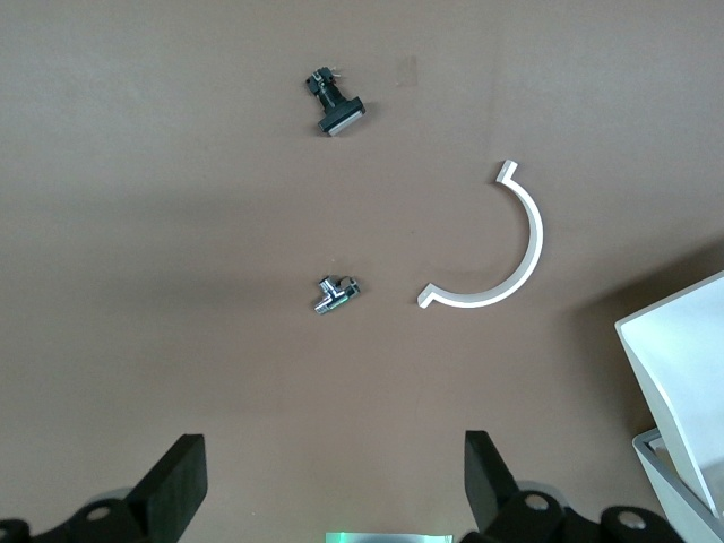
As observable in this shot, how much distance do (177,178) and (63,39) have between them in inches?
6.95

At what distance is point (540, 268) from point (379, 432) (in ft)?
1.00

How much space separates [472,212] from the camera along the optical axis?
0.51 metres

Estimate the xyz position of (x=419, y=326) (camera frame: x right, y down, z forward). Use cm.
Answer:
(6.7, 6.3, 55.2)

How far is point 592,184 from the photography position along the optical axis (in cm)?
49.7

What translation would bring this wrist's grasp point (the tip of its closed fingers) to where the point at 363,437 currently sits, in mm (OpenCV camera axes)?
(8, 160, 439)

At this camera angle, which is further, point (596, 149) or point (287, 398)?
point (287, 398)

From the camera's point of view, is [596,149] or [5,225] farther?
[5,225]

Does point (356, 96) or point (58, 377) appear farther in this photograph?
point (58, 377)

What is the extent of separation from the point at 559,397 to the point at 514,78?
0.40 metres

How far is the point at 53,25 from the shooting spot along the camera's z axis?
0.46m

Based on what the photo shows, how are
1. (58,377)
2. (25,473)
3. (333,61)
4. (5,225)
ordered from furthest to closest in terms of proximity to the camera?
1. (25,473)
2. (58,377)
3. (5,225)
4. (333,61)

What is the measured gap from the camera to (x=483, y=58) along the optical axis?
0.46m

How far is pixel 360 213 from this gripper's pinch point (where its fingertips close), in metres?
0.37

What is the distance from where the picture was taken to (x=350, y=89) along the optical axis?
0.47 metres

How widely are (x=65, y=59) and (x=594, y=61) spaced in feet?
1.85

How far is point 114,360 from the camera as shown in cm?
57.2

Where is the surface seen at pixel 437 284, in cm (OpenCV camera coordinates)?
(8.7, 1.0, 53.6)

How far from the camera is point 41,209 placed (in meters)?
0.51

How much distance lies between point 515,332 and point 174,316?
16.97 inches

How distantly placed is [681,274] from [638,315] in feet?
0.40

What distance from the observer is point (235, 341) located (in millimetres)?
562

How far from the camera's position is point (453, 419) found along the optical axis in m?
0.59

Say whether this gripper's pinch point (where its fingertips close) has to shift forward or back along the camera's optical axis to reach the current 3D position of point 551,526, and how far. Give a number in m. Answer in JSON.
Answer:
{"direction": "back", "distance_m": 0.069}

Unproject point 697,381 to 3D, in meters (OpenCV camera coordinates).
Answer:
(0.381, 0.121, 0.499)

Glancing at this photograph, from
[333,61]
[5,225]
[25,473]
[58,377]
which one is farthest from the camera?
[25,473]

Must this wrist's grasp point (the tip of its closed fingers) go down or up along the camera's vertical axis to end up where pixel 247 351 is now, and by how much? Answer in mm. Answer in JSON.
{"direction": "down", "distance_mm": 35}
